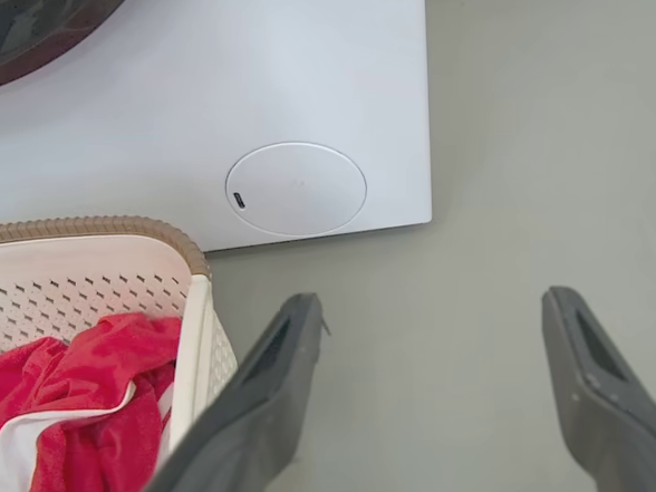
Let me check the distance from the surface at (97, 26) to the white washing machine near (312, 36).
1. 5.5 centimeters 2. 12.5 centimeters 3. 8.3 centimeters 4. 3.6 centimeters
2
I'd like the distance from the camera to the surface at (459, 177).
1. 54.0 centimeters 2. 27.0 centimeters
1
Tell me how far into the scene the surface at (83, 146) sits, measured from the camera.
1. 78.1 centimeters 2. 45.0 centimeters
2
